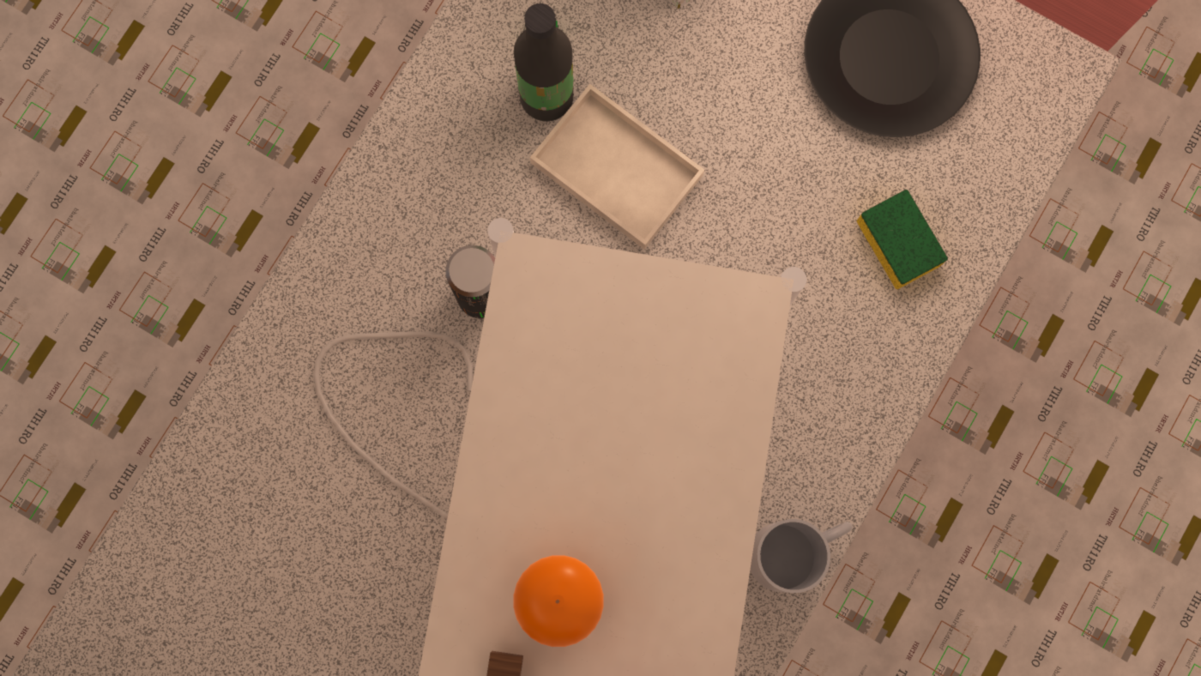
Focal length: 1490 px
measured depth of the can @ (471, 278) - 4.9 ft.
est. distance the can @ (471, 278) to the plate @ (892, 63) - 1.8 ft.
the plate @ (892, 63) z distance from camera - 5.4 ft.
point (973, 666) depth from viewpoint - 7.5 ft.
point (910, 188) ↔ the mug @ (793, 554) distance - 1.4 ft.
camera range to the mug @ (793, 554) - 5.2 ft.
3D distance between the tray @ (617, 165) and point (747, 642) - 1.7 ft.
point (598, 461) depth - 3.5 ft.
